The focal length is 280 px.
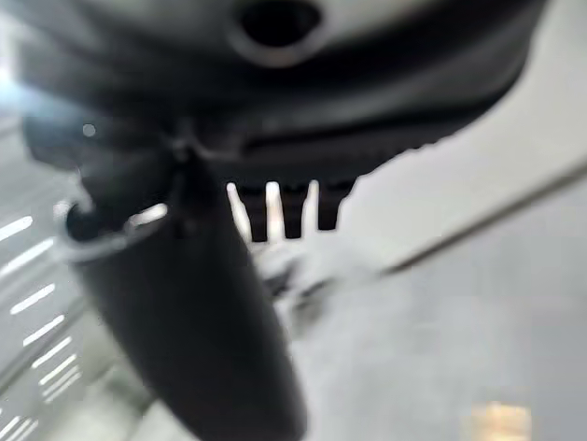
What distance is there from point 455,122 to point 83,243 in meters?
0.09

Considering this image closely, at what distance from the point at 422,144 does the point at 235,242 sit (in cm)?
5.5

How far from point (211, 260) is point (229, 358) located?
1.22 inches

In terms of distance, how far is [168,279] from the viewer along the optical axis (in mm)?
66

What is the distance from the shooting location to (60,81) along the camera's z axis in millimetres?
55

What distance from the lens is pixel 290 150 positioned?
71 millimetres

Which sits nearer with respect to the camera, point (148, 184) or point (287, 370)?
point (148, 184)

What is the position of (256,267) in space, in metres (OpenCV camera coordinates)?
(-0.012, 0.015, 0.088)

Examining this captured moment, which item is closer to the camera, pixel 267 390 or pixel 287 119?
pixel 287 119

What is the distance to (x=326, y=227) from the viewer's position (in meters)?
0.15

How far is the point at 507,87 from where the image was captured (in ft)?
0.21

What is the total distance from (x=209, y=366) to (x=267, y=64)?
7.7 cm

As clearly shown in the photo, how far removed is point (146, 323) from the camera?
6.8cm

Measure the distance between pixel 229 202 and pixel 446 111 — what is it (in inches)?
2.26

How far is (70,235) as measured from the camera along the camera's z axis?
0.208ft

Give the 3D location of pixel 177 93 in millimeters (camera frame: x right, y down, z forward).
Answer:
(-25, -27, 61)

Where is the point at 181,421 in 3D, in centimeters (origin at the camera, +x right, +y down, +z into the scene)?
(-3.5, 6.3, 8.6)

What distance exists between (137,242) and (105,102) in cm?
2.9

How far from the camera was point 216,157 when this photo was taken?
6.9 centimetres

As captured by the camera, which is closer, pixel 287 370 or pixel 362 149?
pixel 362 149

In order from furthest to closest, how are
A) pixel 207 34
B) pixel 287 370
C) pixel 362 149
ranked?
1. pixel 287 370
2. pixel 362 149
3. pixel 207 34

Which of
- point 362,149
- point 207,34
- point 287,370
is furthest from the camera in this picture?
point 287,370

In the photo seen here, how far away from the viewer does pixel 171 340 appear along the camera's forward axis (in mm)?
71
